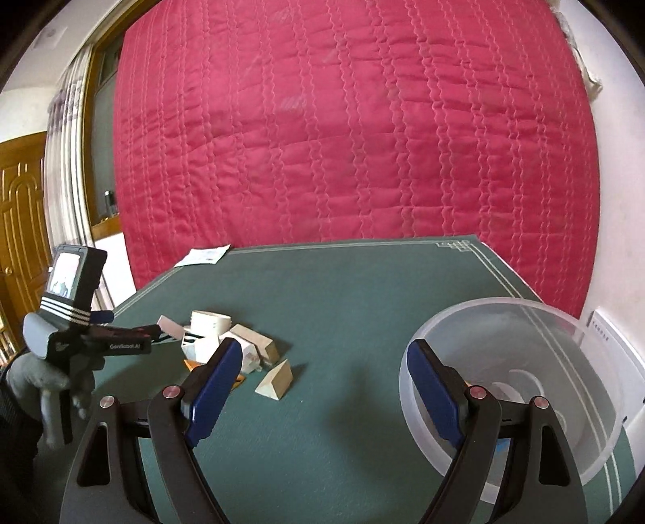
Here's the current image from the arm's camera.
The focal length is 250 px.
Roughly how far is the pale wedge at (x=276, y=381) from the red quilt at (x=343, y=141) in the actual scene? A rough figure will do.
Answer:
51 cm or so.
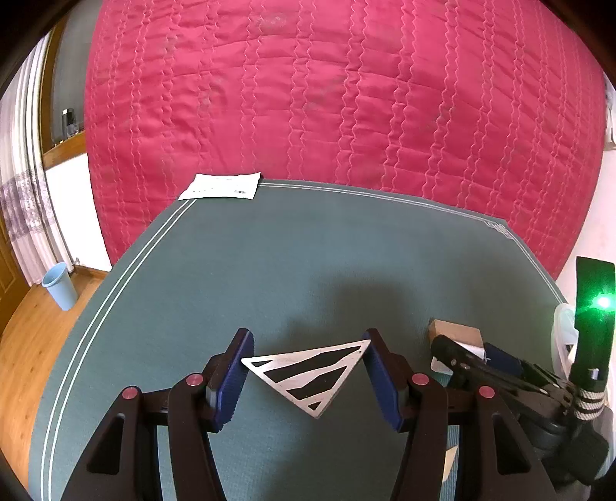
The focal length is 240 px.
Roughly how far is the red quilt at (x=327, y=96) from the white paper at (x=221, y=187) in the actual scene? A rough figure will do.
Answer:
27 cm or so.
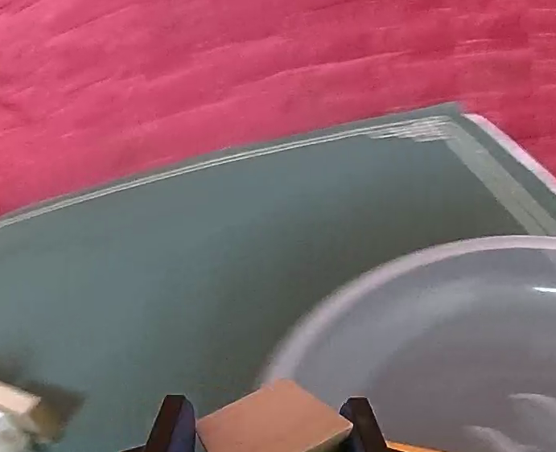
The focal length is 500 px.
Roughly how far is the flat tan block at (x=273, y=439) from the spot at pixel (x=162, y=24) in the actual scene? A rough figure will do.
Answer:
53 cm or so.
